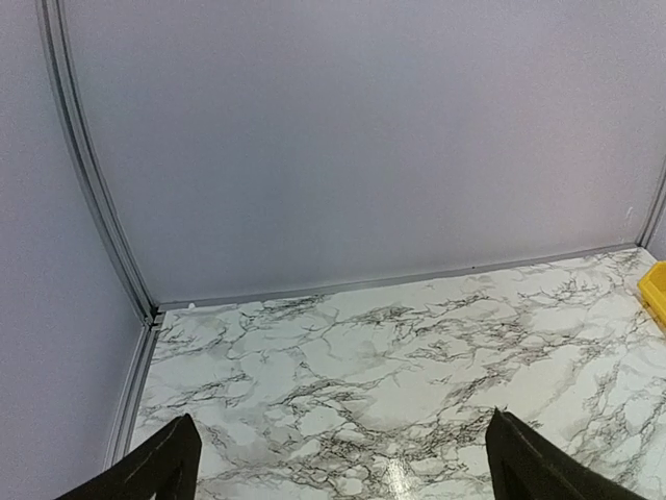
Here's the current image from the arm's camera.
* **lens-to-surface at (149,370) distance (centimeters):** 48
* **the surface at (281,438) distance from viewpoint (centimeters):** 39
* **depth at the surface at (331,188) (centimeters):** 54
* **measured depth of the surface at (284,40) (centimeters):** 40
